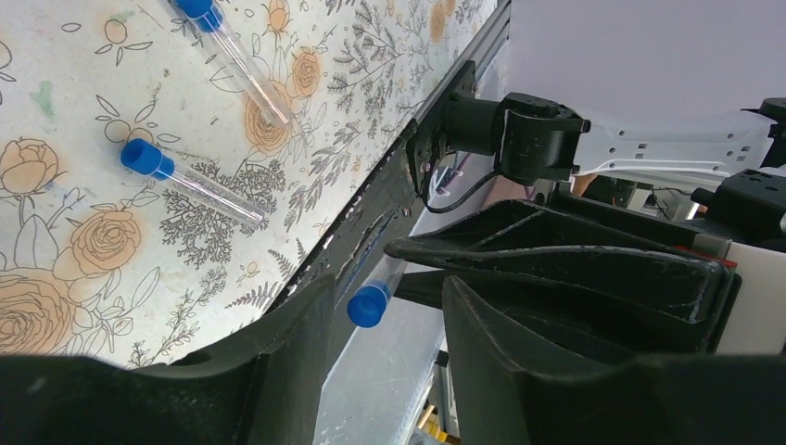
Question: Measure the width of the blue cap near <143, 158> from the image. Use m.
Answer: 0.012 m

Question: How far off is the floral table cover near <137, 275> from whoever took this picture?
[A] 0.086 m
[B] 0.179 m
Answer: B

